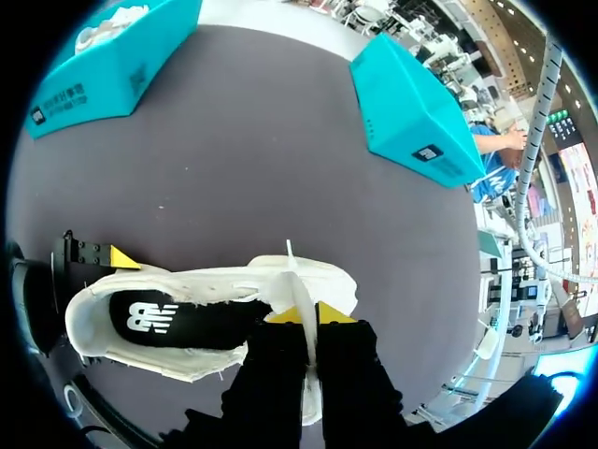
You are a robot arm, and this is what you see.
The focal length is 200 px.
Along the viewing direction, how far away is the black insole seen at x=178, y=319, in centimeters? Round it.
About 14cm
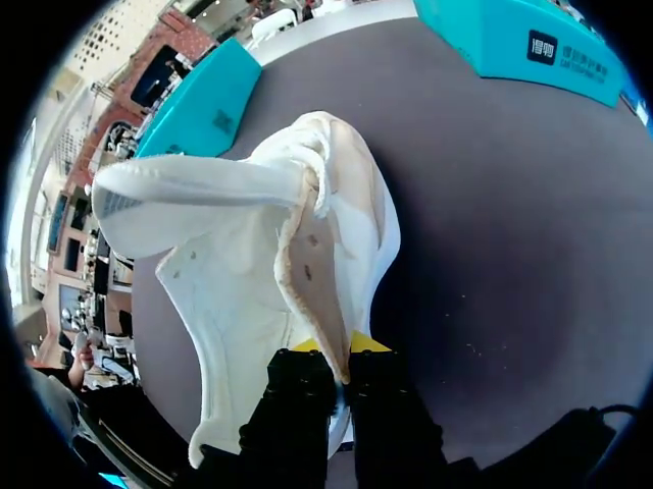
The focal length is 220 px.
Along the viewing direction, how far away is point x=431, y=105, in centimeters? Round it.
About 19cm
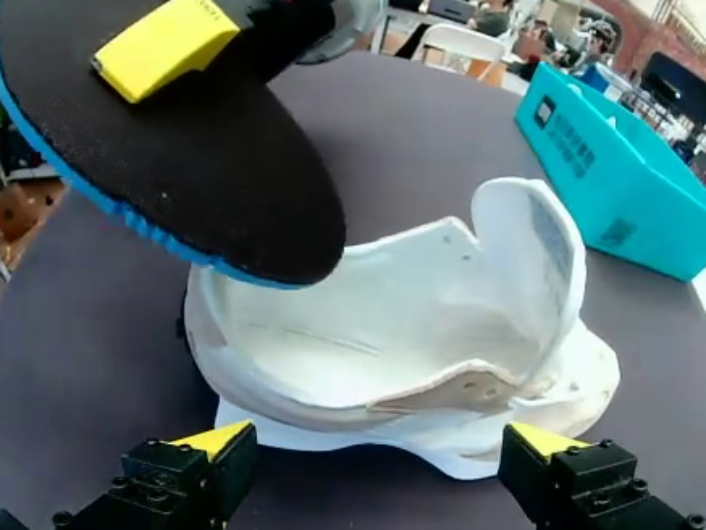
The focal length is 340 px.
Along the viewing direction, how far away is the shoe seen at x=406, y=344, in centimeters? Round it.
About 18cm
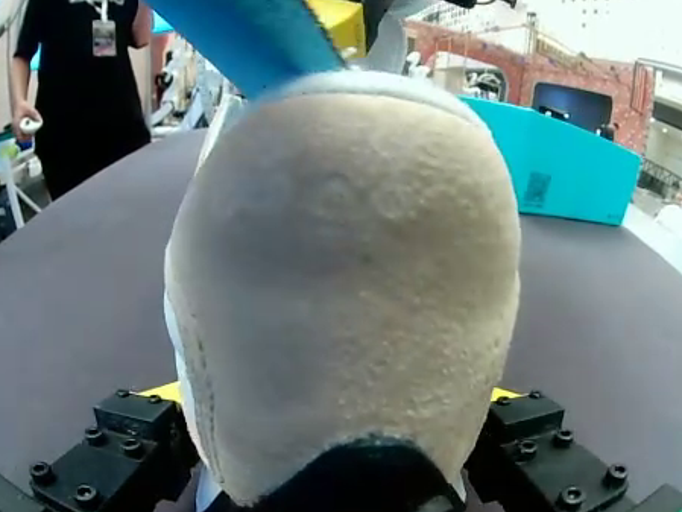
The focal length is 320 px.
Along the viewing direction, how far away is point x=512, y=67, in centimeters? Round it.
About 468cm
